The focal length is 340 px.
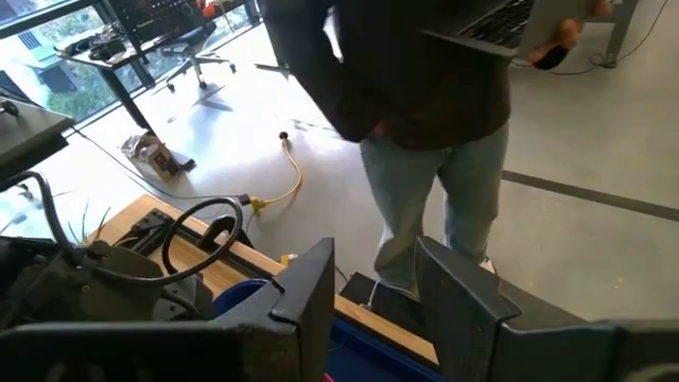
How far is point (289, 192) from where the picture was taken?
6.596 feet

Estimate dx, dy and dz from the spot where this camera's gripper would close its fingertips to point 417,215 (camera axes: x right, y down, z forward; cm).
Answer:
(17.4, 4.3, 78.6)

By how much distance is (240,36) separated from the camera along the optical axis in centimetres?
404.7

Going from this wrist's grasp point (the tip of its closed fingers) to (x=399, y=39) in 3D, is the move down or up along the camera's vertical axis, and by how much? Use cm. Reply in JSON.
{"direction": "up", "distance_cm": 24.2}

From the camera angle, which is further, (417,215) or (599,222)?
(599,222)

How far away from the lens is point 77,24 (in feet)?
10.316

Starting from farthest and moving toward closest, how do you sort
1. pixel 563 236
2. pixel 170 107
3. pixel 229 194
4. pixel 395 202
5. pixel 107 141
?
pixel 170 107, pixel 107 141, pixel 229 194, pixel 563 236, pixel 395 202

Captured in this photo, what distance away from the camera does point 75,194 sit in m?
2.345

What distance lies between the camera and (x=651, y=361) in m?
0.036

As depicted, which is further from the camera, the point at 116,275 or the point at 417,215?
the point at 417,215

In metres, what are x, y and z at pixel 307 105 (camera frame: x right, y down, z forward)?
(-0.307, -0.679, 2.705)

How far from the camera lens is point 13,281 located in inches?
10.63

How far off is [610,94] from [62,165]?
3.933 metres

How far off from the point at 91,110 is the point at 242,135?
5.780 feet

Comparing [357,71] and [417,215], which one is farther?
[417,215]

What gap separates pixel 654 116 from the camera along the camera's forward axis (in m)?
1.902

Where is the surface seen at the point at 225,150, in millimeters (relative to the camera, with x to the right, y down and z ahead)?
(-868, -302, 2472)

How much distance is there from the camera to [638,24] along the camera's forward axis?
2615mm

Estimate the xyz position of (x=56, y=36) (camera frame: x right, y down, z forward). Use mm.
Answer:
(-2585, -1387, 3043)

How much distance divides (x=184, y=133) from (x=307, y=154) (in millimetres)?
1198

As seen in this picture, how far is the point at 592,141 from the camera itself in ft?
6.072

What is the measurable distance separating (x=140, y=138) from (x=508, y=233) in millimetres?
2307

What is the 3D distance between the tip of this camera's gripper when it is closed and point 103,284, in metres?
0.261

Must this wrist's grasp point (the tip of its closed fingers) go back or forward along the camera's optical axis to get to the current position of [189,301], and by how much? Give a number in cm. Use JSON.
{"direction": "forward", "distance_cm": 21.5}

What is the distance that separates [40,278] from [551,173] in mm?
1965

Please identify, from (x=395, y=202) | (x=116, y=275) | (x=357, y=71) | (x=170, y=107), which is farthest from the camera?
(x=170, y=107)

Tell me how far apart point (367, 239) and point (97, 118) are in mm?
2927
